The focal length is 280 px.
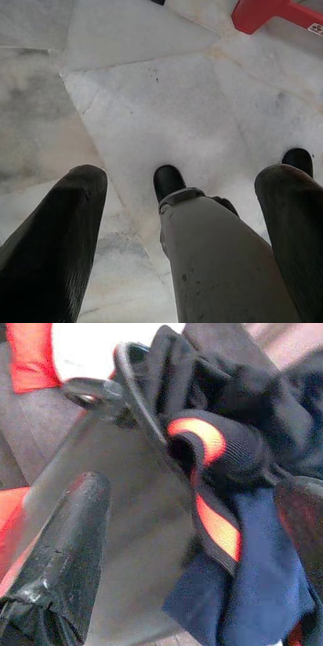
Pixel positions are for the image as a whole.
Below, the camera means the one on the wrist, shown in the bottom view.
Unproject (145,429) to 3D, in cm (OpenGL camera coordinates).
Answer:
(-1.0, 3.3, -16.6)

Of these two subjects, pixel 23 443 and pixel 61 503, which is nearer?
pixel 61 503

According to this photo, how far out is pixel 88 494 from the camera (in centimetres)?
8.0

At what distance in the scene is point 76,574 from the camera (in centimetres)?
6.2

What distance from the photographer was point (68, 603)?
0.195ft

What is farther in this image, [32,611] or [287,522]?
[287,522]

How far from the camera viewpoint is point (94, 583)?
0.237ft

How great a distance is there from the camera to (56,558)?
0.196ft

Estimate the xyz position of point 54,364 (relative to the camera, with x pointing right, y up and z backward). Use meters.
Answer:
(-0.227, 0.257, -0.584)

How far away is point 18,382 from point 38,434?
12.8cm

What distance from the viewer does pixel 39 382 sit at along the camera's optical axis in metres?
0.636

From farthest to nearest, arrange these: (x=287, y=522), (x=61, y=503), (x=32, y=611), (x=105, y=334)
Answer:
(x=105, y=334) → (x=287, y=522) → (x=61, y=503) → (x=32, y=611)

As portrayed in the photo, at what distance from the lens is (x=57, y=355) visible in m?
0.574

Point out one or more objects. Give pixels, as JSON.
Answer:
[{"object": "bucket wall", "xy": [113, 525]}, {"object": "navy cloth", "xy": [252, 589]}]

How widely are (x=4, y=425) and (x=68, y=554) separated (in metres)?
0.710

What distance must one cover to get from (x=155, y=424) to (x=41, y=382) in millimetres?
588

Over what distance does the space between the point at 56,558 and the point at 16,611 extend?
0.012 m

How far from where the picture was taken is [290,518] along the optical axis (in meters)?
0.098
